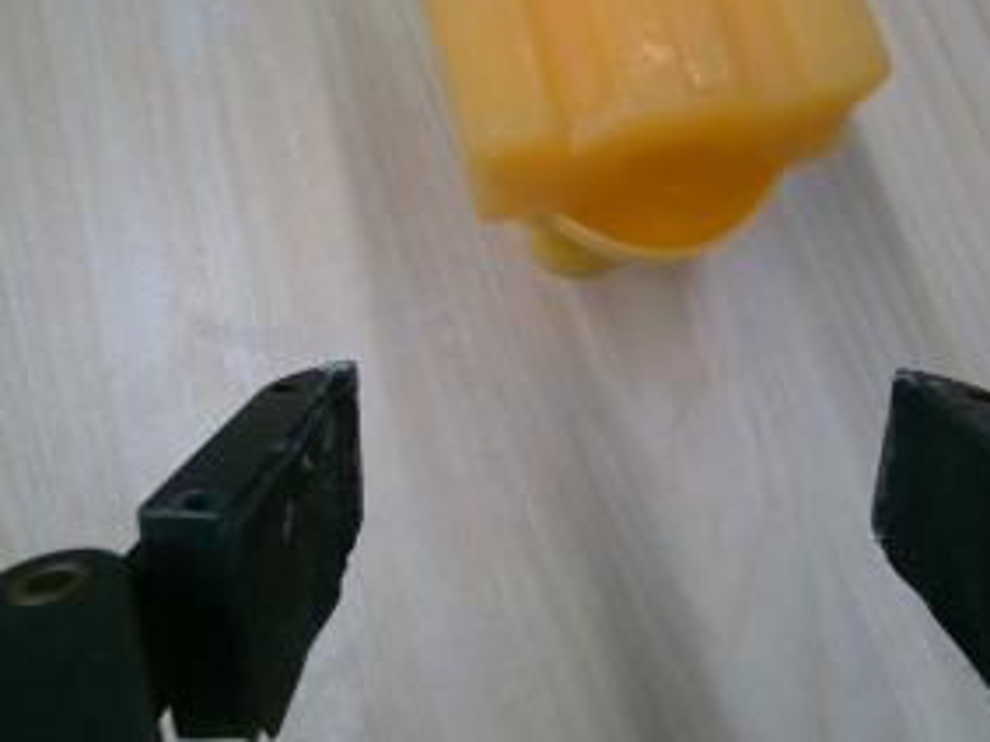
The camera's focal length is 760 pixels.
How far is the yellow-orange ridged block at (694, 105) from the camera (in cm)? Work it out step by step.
True span ≈ 6.7 cm
Opposite edges: (456, 105), (855, 105)
Apparent span = 855 - 456 = 399 px
Distance from the camera = focal length × true span / apparent span = 760 × 6.7 / 399 = 12.8 cm
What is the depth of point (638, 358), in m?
0.198
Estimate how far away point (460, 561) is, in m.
0.185
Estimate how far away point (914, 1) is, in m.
0.227
